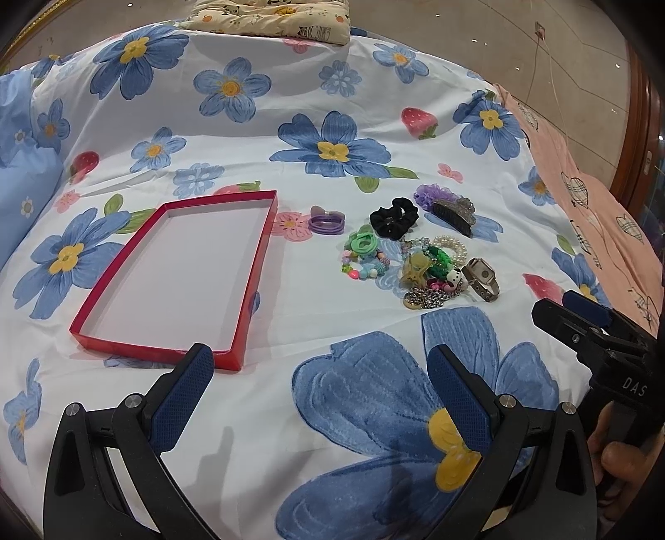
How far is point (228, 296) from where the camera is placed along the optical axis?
0.258 meters

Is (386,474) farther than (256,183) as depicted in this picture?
No

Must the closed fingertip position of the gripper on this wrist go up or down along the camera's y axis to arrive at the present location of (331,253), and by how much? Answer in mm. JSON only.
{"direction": "up", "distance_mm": 59}

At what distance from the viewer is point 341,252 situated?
1.052 feet

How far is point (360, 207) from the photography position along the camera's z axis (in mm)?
398

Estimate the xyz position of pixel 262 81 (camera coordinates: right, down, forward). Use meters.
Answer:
(-0.139, -0.456, 0.472)

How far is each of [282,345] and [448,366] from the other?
15.3cm

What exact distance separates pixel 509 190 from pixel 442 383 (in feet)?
2.301

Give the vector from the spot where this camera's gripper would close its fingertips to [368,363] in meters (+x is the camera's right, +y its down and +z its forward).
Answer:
(0.036, 0.032, 0.049)

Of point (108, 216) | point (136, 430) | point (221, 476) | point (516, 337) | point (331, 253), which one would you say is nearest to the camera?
point (136, 430)

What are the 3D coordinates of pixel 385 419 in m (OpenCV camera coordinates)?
(0.047, 0.104, 0.158)

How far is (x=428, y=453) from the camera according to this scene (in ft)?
0.439

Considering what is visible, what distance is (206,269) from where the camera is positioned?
0.290 meters

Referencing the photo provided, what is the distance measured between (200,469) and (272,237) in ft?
0.931

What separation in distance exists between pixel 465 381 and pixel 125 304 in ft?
1.087

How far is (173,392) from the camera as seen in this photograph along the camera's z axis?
0.229 ft

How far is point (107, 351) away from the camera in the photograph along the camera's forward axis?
0.178 m

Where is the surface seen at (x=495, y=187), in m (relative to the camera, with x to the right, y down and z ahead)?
(0.488, -0.238, 0.565)

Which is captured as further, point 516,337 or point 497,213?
point 497,213

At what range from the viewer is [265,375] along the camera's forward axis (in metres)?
0.169

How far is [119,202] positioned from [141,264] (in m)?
0.233

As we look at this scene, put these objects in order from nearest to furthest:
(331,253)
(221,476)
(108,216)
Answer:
1. (221,476)
2. (331,253)
3. (108,216)

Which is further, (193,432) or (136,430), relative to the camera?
(193,432)

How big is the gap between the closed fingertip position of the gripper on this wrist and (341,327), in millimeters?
105

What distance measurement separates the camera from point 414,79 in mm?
542

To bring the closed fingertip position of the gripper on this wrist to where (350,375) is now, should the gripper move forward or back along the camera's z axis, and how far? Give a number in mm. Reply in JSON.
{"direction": "forward", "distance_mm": 43}

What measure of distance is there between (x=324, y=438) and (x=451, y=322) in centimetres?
15.1
